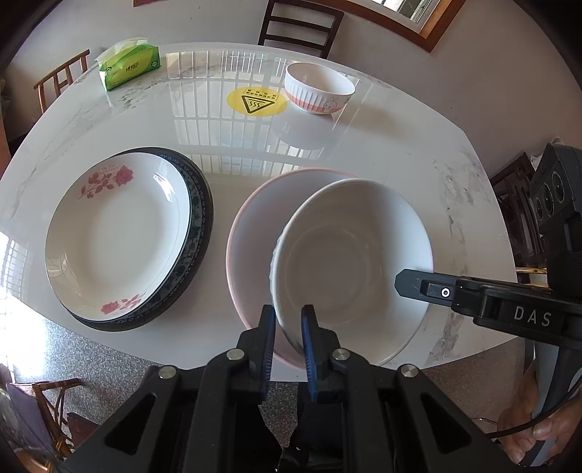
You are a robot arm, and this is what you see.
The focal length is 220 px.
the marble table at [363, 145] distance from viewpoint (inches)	12.2
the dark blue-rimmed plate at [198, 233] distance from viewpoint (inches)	6.9
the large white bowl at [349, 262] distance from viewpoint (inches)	6.4
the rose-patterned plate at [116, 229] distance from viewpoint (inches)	6.8
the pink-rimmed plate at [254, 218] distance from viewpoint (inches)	5.4
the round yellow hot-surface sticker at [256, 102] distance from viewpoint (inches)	11.6
